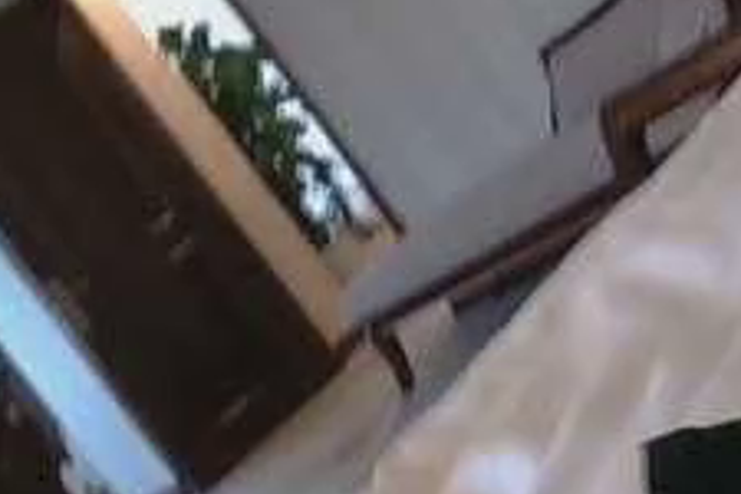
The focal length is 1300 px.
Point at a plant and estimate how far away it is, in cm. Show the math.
Location: (248, 93)
Opposite edges: (196, 28), (341, 215)
Size in the image = sqrt((341 - 196)^2 + (215 - 28)^2) = 237 px
Actual size: about 95.0 cm
Depth = focal length * actual size / size in the image = 1300 * 95.0 / 237 = 521.1 cm
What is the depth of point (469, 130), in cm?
443.6
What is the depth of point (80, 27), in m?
5.279
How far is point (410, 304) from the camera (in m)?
3.906
